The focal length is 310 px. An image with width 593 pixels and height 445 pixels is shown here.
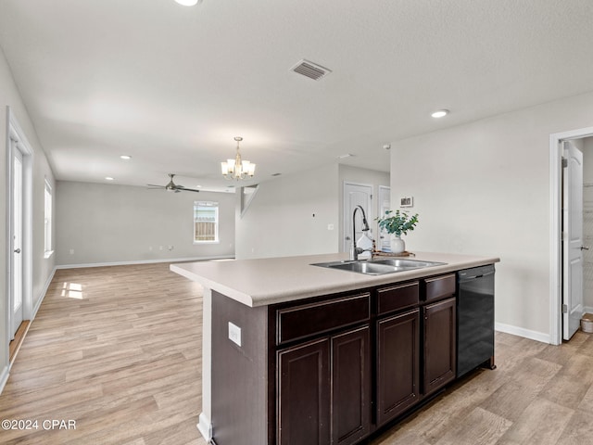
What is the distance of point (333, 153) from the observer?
5262 millimetres

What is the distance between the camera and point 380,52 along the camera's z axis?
221 cm

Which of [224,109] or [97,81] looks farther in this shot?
[224,109]

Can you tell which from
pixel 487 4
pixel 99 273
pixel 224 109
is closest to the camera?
pixel 487 4

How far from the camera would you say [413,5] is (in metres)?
1.74

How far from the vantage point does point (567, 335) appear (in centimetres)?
306

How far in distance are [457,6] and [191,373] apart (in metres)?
3.09

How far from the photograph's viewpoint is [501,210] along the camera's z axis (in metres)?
3.39

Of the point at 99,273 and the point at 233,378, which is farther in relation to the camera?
the point at 99,273

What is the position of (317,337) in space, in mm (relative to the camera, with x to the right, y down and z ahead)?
(93, 513, 1374)

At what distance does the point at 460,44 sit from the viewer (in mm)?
2105

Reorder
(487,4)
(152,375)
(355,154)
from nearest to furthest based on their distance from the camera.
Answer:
1. (487,4)
2. (152,375)
3. (355,154)

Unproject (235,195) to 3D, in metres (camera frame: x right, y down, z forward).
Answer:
(-2.03, -0.91, 10.32)

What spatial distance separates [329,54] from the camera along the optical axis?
7.30ft

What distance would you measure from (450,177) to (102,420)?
13.3 feet

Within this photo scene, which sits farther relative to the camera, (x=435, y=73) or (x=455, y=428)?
(x=435, y=73)

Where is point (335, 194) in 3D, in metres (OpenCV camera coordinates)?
(0.77, -0.56, 6.07)

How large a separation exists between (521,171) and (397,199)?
1510 millimetres

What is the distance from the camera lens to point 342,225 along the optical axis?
6.10 m

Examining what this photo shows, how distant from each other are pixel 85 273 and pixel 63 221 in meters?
2.07

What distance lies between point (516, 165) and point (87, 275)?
8431 mm

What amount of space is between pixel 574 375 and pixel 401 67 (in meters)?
2.74

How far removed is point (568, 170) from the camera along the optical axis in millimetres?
3059
